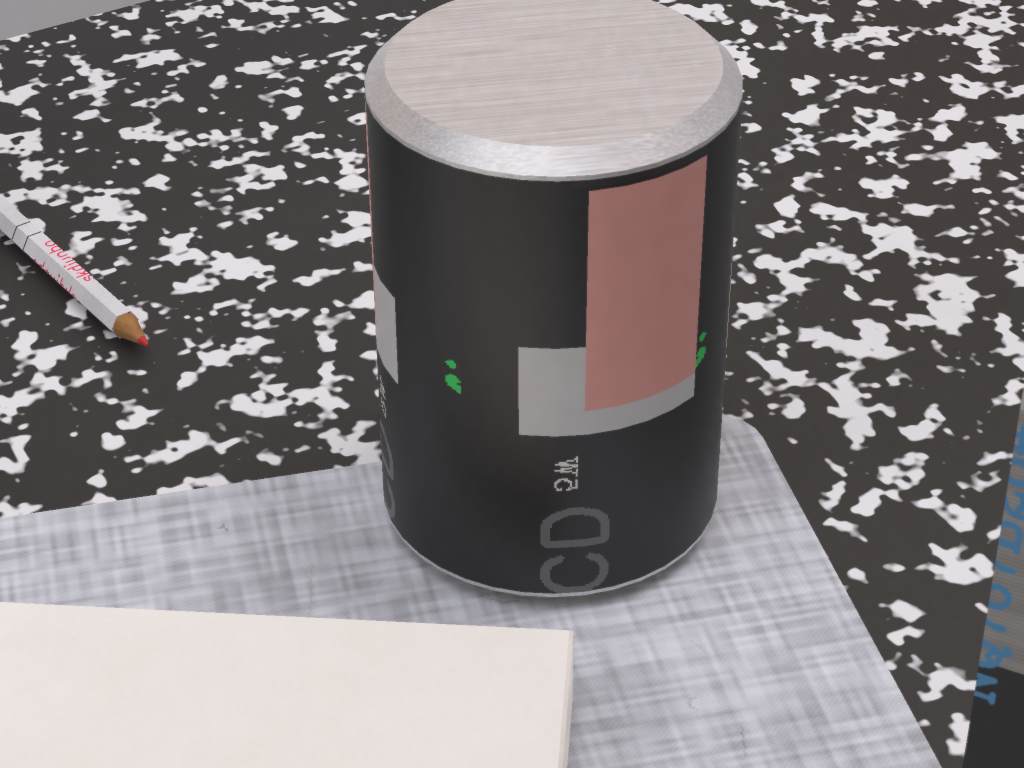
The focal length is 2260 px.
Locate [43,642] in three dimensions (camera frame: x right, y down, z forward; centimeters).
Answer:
(-9.1, 5.0, 43.8)

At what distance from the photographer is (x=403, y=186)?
430 millimetres

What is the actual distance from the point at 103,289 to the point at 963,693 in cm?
23.7

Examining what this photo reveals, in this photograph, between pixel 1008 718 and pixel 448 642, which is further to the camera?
pixel 448 642

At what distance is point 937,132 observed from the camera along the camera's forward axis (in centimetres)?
64.2

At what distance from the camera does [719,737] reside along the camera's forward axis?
44.6cm

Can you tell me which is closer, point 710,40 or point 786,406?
point 710,40

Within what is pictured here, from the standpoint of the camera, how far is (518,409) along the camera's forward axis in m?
0.445

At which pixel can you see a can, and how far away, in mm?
(552,286), 427 mm

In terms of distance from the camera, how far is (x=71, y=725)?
0.420 meters

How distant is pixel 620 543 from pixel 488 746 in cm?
6.8

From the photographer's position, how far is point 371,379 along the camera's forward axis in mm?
547

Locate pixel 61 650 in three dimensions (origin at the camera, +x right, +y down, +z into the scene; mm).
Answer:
(-87, 51, 437)

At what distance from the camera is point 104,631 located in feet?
1.447

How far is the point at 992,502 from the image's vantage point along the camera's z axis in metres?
0.508

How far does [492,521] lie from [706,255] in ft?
0.234

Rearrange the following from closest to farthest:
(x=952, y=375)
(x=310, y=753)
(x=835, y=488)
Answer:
(x=310, y=753) < (x=835, y=488) < (x=952, y=375)

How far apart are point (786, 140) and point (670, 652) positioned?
218 mm
